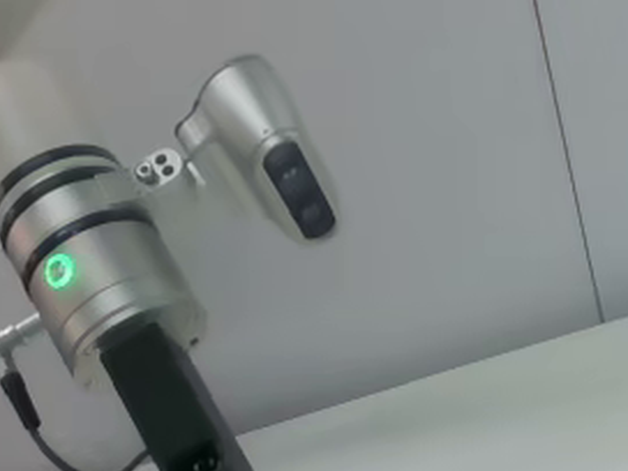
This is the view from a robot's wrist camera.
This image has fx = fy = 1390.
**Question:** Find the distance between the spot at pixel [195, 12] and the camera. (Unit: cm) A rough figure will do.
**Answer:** Approximately 84 centimeters

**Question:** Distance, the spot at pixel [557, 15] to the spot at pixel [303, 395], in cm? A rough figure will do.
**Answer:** Approximately 29 centimeters

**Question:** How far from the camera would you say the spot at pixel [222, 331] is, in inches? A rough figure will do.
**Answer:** Approximately 35 inches

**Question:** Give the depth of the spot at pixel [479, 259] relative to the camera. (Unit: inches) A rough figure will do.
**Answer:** Approximately 35 inches

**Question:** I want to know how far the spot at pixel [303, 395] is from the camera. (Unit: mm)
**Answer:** Approximately 897 millimeters

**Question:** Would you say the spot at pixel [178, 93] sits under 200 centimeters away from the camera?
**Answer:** Yes

